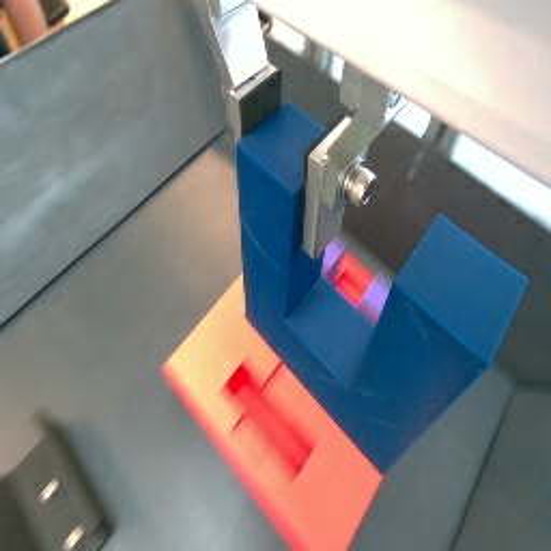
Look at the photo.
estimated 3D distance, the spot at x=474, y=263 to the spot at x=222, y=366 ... 12.0 inches
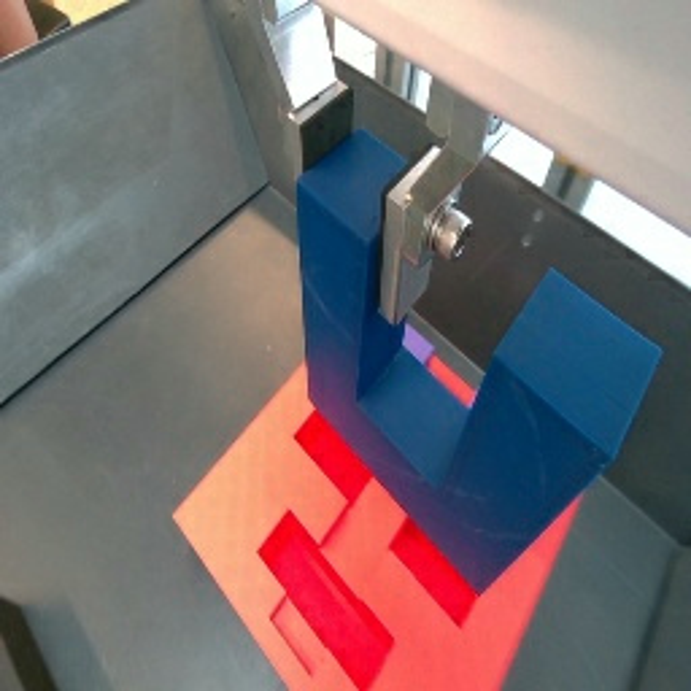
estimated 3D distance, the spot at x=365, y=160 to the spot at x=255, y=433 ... 9.8 inches
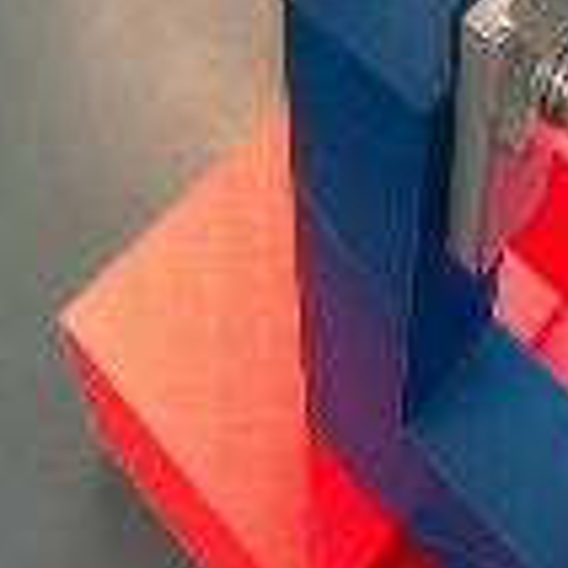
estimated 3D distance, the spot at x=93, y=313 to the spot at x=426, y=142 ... 4.8 inches
